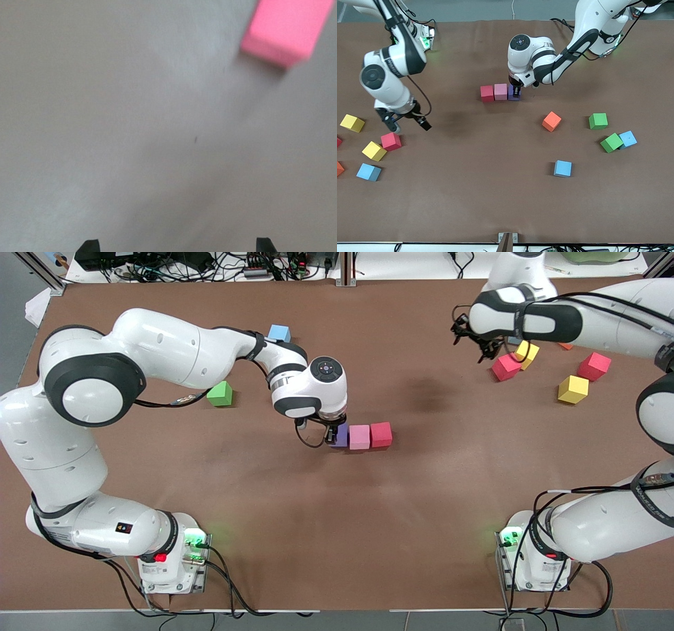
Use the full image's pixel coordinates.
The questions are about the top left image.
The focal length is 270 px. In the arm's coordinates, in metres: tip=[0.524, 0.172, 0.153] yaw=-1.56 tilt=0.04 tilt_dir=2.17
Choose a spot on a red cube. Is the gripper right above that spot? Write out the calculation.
Red cube: pixel (289, 22)
Where the gripper would land: (189, 178)
Offset right in the image ≈ 0.096 m
Offset up in the image ≈ 0.162 m
Image right, in the arm's axes = (cos(yaw), sin(yaw)) = (cos(-1.56), sin(-1.56)) = (0.011, -1.000)
Image up, in the arm's axes = (-sin(yaw), cos(yaw)) = (1.000, 0.011)
Move = offset right × image right + offset up × image up = 0.096 × (0.011, -1.000) + 0.162 × (1.000, 0.011) = (0.163, -0.094) m
Goal = tip + move = (0.524, 0.172) + (0.163, -0.094) = (0.687, 0.078) m
Distance to move = √(0.163² + (-0.094)²) = 0.188 m
Lined up (within 0.02 m)? 0.188 ≥ 0.02, so no
